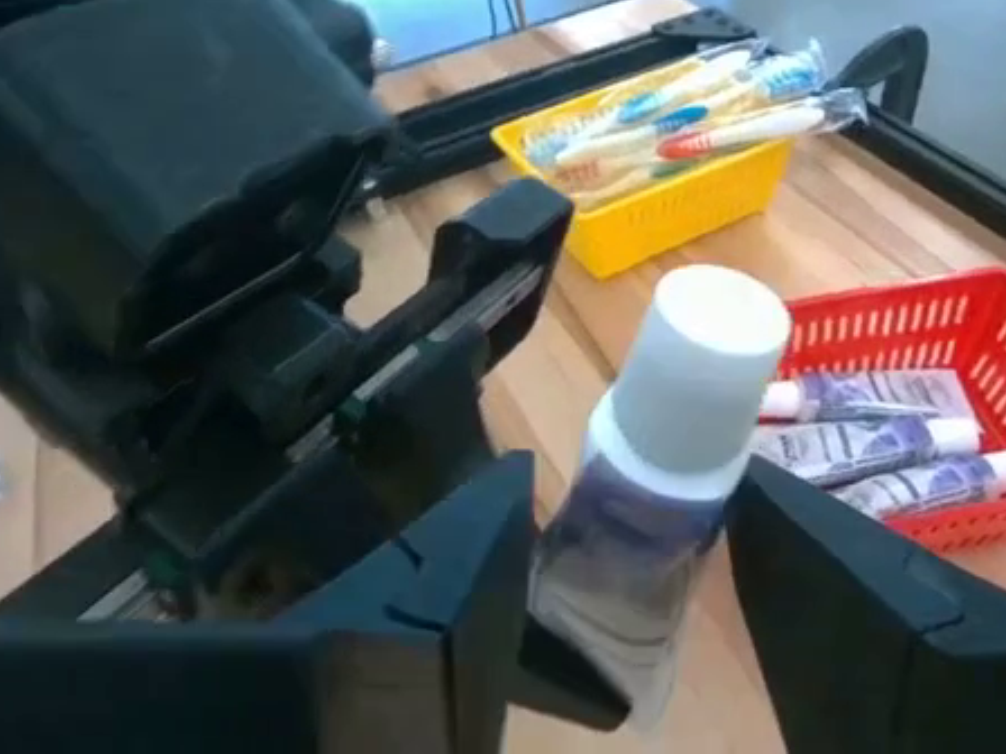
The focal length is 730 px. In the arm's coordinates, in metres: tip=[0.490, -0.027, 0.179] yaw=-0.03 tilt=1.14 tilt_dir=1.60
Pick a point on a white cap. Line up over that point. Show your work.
White cap: at (703, 339)
Where the gripper would land: (643, 476)
Gap right in the picture ≈ 0.008 m
Gap up in the picture ≈ -0.003 m
Picture right, in the arm's axes = (cos(yaw), sin(yaw)) = (cos(-0.03), sin(-0.03)) = (1.000, -0.030)
Picture up, in the arm's axes = (-sin(yaw), cos(yaw)) = (0.030, 1.000)
Move = gap right × picture right + gap up × picture up = 0.008 × (1.000, -0.030) + (-0.003) × (0.030, 1.000) = (0.008, -0.003) m
Goal = tip + move = (0.490, -0.027) + (0.008, -0.003) = (0.498, -0.030) m
Length of the move = √(0.008² + (-0.003)²) = 0.009 m
Already lined up (within 0.02 m)? 0.009 < 0.02, so yes
